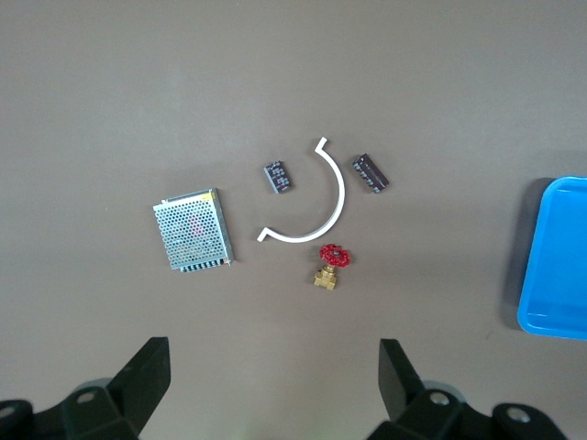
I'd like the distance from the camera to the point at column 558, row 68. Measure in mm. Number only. 546
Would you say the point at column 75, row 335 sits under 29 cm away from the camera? no
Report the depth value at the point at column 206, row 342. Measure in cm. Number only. 65.0
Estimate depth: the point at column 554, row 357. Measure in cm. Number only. 62.5
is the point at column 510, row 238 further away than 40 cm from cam yes
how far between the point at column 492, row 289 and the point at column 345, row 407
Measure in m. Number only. 0.341
